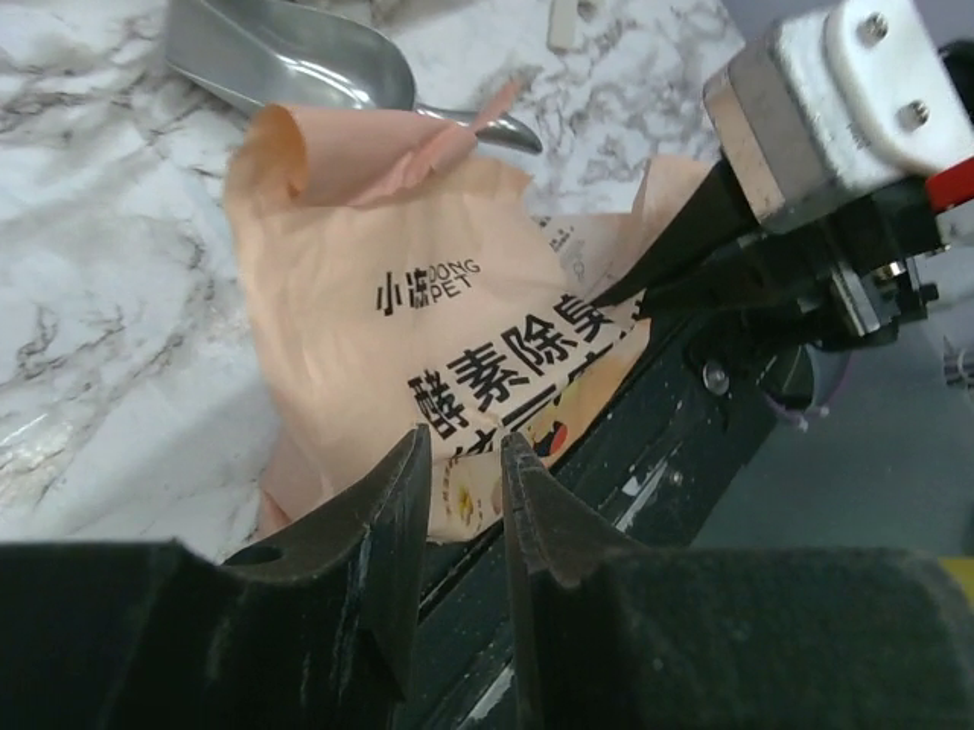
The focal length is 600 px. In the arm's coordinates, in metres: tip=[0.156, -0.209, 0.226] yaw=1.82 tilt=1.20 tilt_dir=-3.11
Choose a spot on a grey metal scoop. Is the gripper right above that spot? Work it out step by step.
Grey metal scoop: at (251, 52)
Going straight down, the gripper lands at: (293, 497)
Error right in the picture ≈ -0.050 m
Error up in the picture ≈ 0.254 m
Picture right, in the arm's axes = (cos(yaw), sin(yaw)) = (cos(1.82), sin(1.82)) = (-0.247, 0.969)
Picture up, in the arm's axes = (-sin(yaw), cos(yaw)) = (-0.969, -0.247)
Move = error right · picture right + error up · picture up = -0.050 · (-0.247, 0.969) + 0.254 · (-0.969, -0.247) = (-0.234, -0.111) m
Goal = tip + move = (0.156, -0.209) + (-0.234, -0.111) = (-0.078, -0.320) m
Length of the move = √((-0.234)² + (-0.111)²) = 0.259 m
Lined up (within 0.02 m)? 0.259 ≥ 0.02, so no
